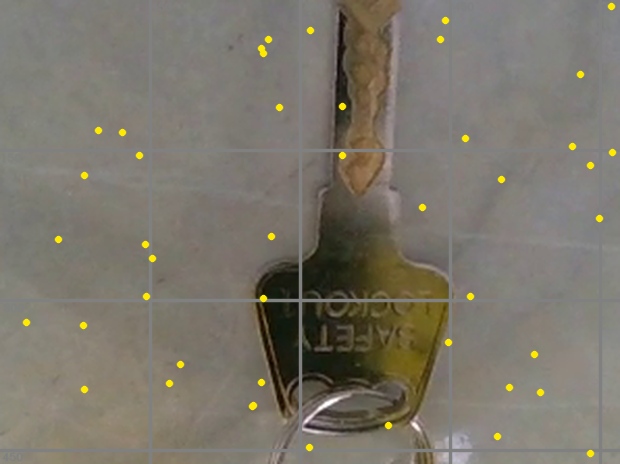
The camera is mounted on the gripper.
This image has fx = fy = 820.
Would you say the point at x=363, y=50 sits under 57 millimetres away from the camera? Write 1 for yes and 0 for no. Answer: 0
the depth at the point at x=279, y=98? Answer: 92 millimetres
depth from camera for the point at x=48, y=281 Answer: 93 millimetres
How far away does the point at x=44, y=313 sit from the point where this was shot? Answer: 94 millimetres
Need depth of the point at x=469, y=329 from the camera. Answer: 104 millimetres
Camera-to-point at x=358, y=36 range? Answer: 92 millimetres
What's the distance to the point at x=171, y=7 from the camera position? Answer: 88 millimetres
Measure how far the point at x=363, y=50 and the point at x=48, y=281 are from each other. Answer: 44 millimetres
